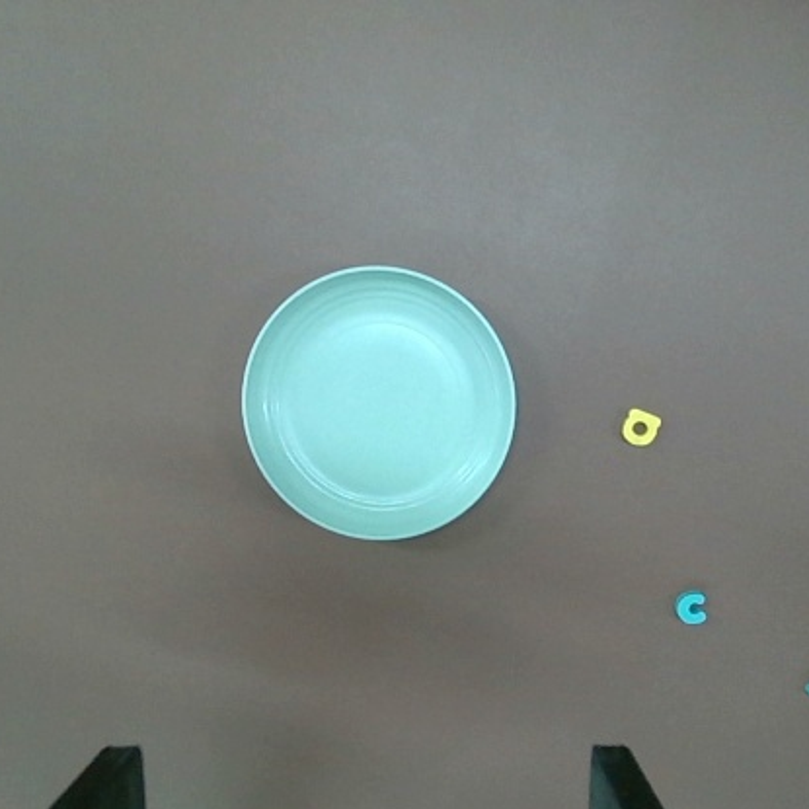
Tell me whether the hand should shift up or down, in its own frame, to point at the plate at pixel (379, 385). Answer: up
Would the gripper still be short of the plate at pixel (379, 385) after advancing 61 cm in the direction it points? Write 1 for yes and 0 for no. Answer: 0
